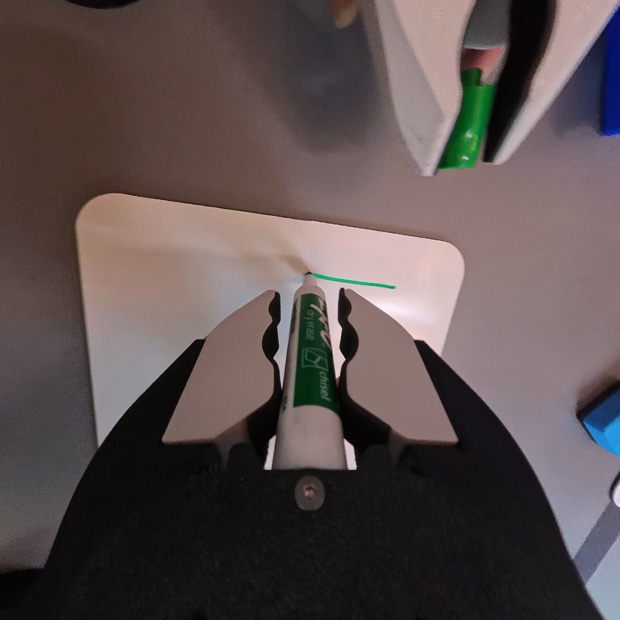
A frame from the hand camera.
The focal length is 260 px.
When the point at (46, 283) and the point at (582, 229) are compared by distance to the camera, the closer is the point at (46, 283).
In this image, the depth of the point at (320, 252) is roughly 160 mm.
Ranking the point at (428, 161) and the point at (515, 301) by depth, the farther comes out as the point at (515, 301).
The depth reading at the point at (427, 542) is 43 mm.
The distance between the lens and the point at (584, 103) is 160 mm.
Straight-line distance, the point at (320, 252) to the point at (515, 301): 152 mm.
